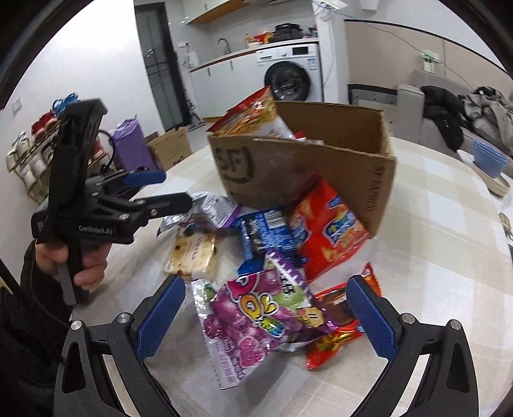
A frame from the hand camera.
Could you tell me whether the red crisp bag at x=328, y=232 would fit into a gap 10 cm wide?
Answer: yep
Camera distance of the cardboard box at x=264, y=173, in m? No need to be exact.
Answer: That's 0.20 m.
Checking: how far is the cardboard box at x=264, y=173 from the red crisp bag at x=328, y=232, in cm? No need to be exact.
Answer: Somewhere around 9 cm.
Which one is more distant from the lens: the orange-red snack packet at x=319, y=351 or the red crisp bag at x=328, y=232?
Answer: The red crisp bag is more distant.
